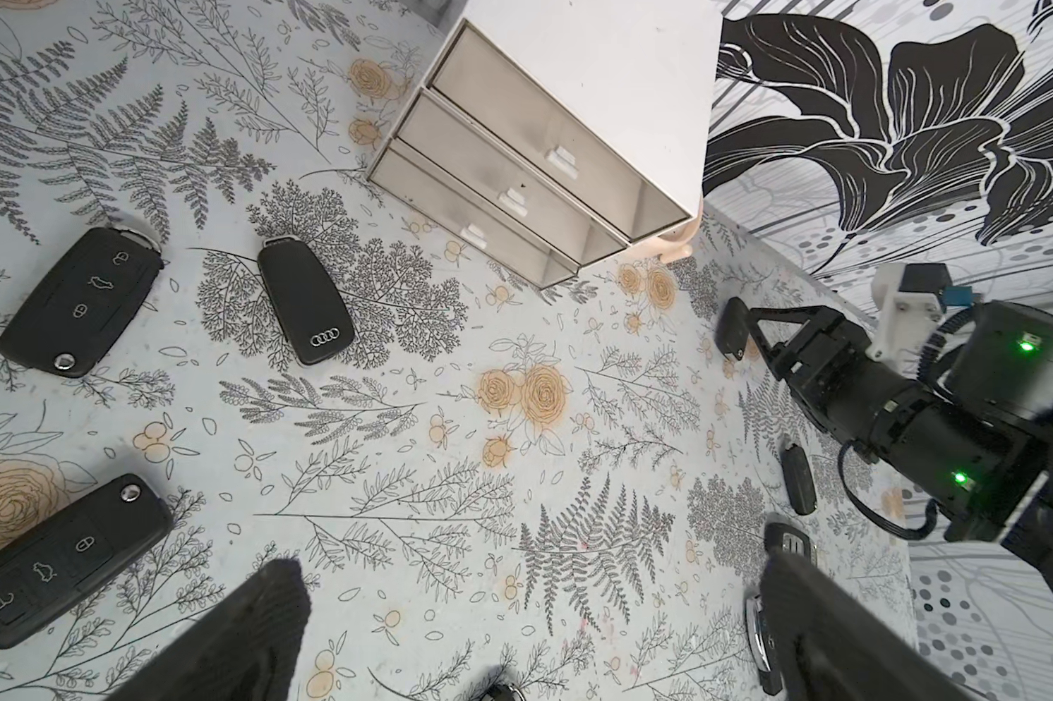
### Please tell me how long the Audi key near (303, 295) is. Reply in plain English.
It comes to about 6.8 cm.

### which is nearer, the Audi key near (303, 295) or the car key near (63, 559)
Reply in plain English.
the car key

